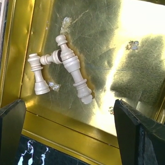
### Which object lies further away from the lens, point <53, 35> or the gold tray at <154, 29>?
Point <53, 35>.

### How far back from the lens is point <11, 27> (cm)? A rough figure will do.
About 20 centimetres.

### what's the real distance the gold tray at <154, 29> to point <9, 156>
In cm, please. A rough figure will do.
About 17 centimetres.

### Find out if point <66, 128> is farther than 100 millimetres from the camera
Yes.

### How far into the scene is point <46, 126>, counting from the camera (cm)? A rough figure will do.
About 24 centimetres.

